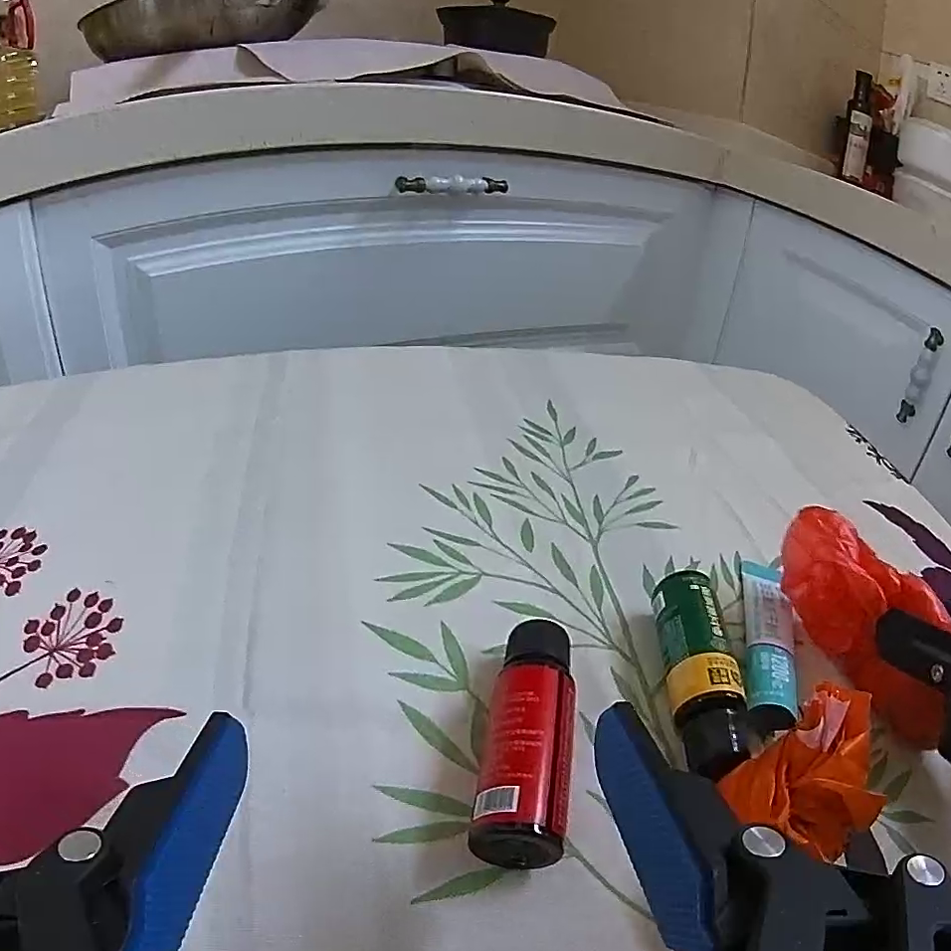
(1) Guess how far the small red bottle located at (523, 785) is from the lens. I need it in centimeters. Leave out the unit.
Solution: 13.4
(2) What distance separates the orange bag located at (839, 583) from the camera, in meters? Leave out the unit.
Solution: 0.172
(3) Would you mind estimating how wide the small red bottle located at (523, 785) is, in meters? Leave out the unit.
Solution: 0.021
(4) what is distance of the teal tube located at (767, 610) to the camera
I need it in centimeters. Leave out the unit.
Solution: 20.1
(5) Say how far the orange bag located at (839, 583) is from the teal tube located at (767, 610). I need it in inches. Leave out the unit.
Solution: 1.3
